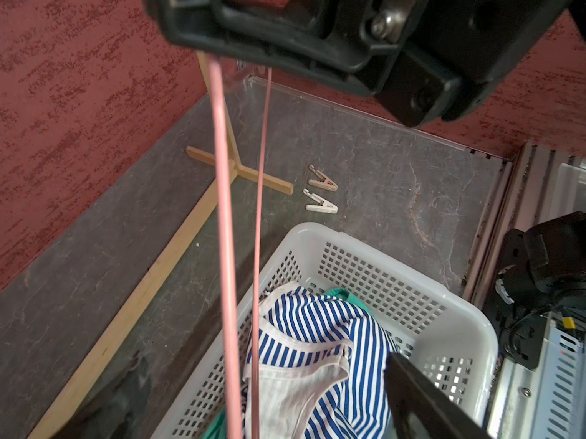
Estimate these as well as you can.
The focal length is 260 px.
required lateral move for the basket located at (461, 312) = right
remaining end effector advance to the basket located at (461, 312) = 16.1 centimetres
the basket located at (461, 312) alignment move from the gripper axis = right by 22.5 centimetres and down by 13.6 centimetres
